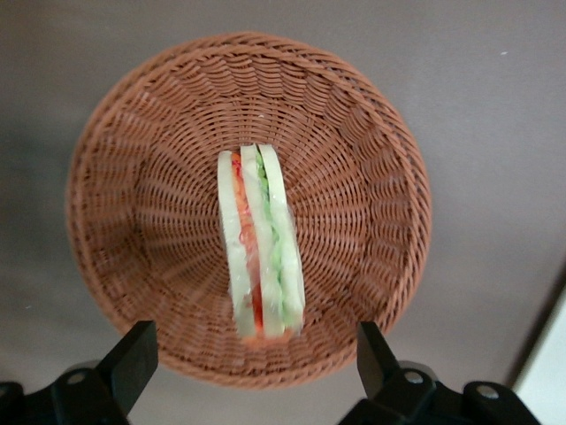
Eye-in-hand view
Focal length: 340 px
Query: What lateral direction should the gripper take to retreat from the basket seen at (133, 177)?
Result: right
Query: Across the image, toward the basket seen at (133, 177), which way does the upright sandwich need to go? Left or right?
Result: left
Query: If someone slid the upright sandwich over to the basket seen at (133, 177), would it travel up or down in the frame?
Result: up
